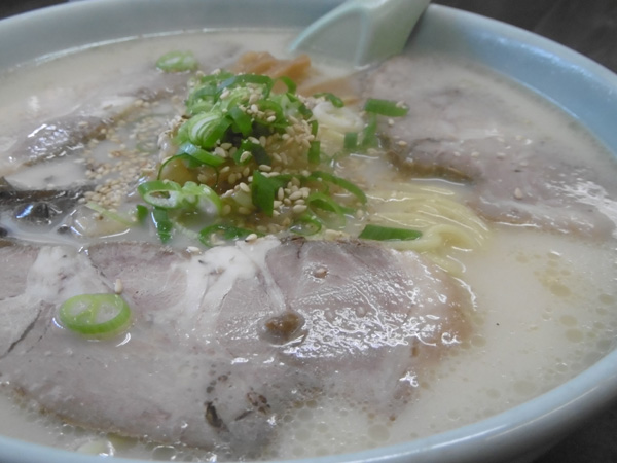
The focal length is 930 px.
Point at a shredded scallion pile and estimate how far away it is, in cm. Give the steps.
Position in the image: (254, 161)
Opposite edges: (139, 187), (404, 113)
Size in the image = sqrt((404 - 139)**2 + (187 - 113)**2) = 275 px
Actual size ~ 6.7 cm
Depth = focal length * actual size / size in the image = 930 * 6.7 / 275 = 22.7 cm
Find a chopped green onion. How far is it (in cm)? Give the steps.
Position in the image: (95, 314)
Opposite edges: (59, 314), (130, 315)
Size in the image = sqrt((130 - 59)**2 + (315 - 314)**2) = 71 px
Actual size ~ 1.5 cm
Depth = focal length * actual size / size in the image = 930 * 1.5 / 71 = 19.6 cm
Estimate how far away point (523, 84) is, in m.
0.286
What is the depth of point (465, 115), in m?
0.265
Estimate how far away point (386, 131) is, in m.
0.257
